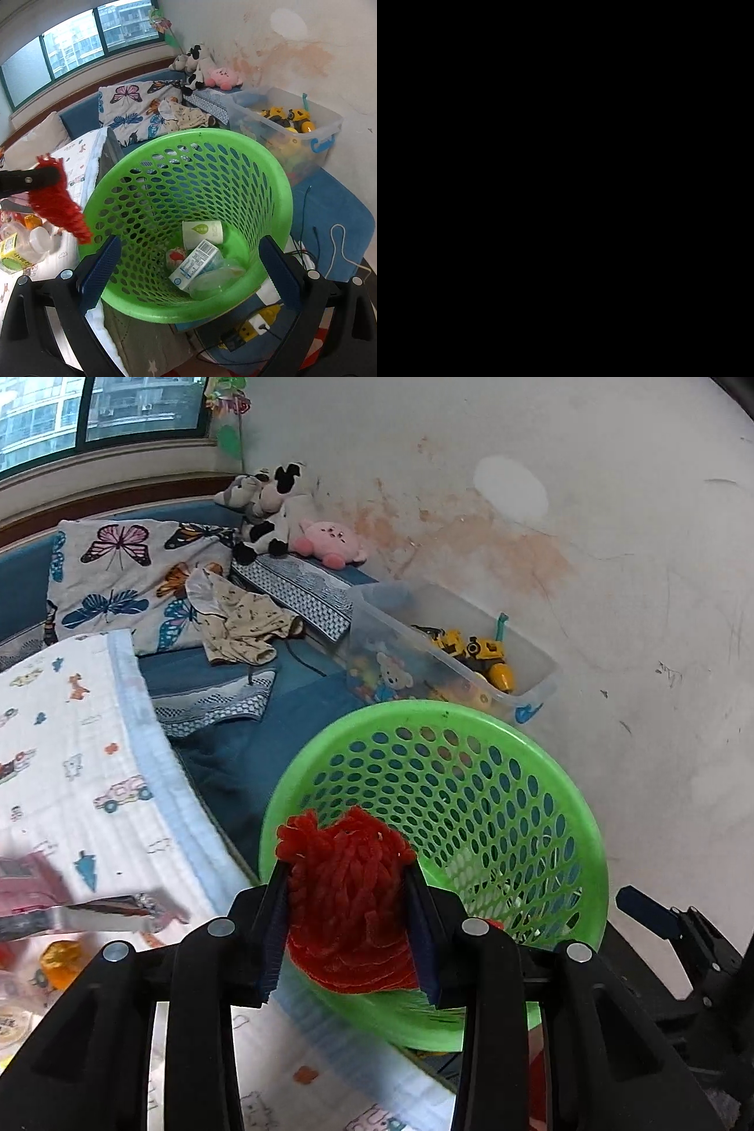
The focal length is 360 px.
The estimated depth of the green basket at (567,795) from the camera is 28 cm.
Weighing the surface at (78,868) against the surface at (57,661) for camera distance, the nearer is the surface at (78,868).
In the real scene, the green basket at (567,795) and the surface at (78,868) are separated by 39 cm, point to point.
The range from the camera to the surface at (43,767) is 20 cm.
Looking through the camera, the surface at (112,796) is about 21 cm away.
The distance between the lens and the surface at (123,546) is 68 cm.
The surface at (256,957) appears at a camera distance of 6 cm.
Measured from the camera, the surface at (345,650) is 86 cm away.
